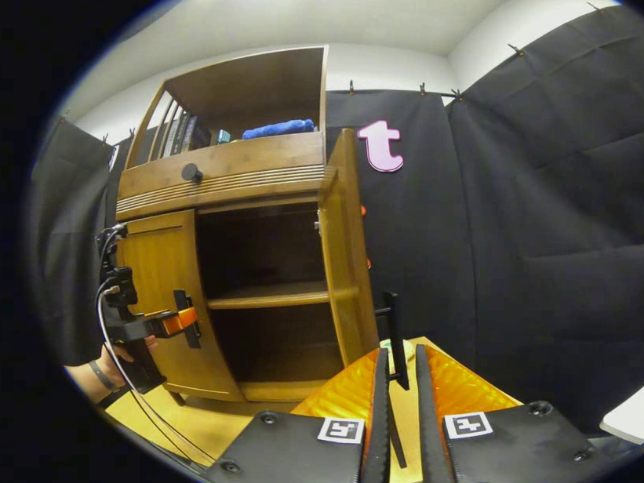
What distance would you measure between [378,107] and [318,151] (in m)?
0.915

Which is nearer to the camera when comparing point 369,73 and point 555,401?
point 555,401

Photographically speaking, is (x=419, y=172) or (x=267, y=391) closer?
(x=267, y=391)

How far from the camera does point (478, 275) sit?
96.5 centimetres

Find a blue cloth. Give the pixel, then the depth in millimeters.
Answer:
[277,127], 536 millimeters

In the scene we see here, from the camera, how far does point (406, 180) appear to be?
3.540ft

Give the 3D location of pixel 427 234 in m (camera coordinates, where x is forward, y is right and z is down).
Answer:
(1.046, 0.471, -0.038)

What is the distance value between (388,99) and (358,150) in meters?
0.435

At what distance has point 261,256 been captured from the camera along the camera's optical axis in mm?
865

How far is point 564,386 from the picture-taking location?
15.55 inches

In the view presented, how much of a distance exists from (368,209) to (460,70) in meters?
1.883

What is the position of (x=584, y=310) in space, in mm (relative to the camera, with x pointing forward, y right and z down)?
(401, 751, 250)

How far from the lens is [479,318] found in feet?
3.088

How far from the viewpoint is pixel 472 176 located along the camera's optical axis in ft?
3.297

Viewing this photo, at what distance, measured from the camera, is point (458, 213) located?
1036 mm

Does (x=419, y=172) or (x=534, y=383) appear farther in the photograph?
(x=419, y=172)

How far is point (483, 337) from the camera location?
0.902 m

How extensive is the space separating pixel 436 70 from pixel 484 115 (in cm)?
136.0
